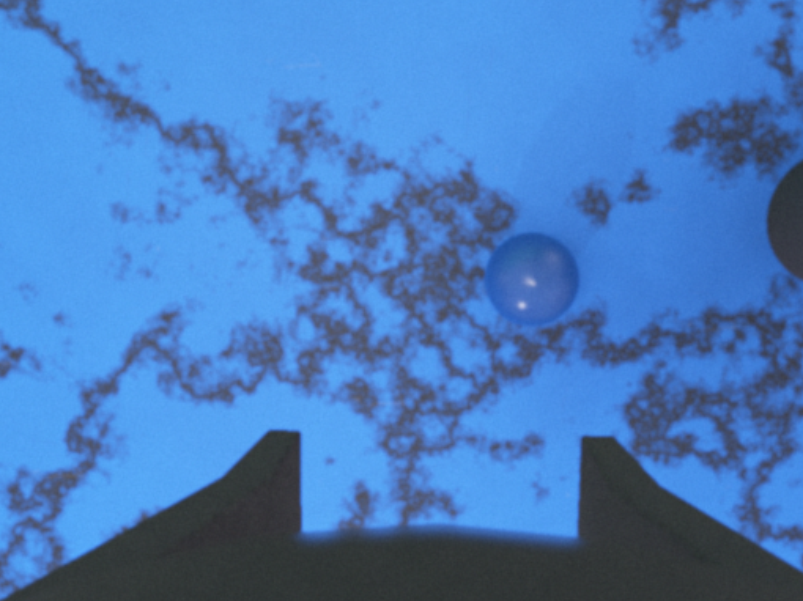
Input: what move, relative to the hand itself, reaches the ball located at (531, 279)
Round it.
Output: 0.05 m right, 0.01 m up, 0.28 m forward
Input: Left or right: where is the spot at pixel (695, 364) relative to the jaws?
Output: right
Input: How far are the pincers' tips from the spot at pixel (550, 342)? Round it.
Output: 0.34 m
